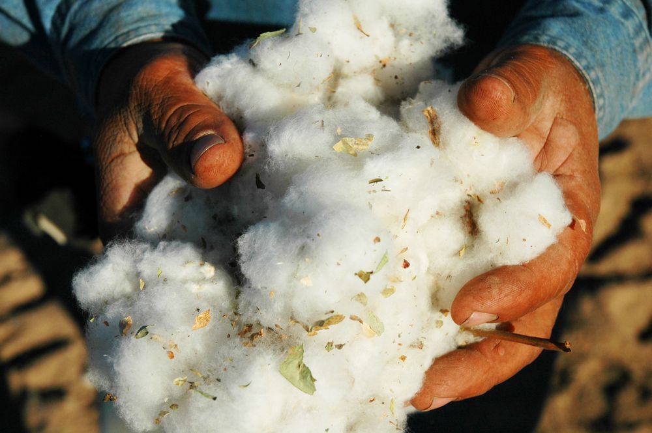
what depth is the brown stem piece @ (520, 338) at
Looks like 33.6 cm.
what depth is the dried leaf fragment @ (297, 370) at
Looks like 29.7 cm.
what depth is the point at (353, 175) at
Looks like 30.7 cm.
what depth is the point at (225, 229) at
Looks like 34.4 cm.
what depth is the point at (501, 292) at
Looks like 32.4 cm.
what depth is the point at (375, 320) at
Looks like 31.2 cm.
